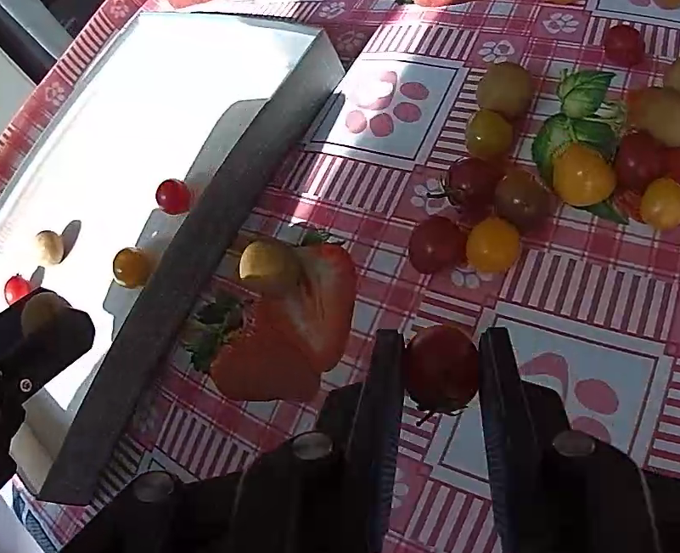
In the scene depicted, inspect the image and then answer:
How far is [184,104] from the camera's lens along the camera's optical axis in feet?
1.069

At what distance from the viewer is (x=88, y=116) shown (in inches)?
14.24

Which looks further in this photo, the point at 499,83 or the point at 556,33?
the point at 556,33

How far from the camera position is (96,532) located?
0.064m

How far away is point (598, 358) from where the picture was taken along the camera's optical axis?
0.170 metres

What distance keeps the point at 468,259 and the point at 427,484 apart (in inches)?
3.52

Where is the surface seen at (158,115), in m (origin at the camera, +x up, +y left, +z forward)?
(0.106, 0.129, 0.334)

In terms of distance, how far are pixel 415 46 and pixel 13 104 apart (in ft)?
4.560

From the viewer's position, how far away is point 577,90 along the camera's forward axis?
21.7 cm

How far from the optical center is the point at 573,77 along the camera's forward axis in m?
0.220

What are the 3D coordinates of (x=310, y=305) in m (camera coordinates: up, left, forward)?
(-0.013, 0.013, 0.231)

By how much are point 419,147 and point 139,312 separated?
6.01 inches

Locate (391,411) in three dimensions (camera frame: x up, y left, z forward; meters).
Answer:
(-0.026, -0.009, 0.099)

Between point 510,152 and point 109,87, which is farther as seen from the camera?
point 109,87

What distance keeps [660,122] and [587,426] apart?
0.406 ft

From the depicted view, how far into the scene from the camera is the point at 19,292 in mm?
303

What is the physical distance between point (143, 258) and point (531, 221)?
196 mm

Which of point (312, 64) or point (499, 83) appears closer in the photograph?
point (499, 83)

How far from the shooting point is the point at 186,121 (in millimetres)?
318

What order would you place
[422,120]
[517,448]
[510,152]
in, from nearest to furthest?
[517,448], [510,152], [422,120]

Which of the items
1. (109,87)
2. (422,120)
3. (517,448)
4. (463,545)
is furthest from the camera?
(109,87)

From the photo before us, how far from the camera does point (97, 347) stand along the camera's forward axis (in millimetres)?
271

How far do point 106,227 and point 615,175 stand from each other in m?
0.286
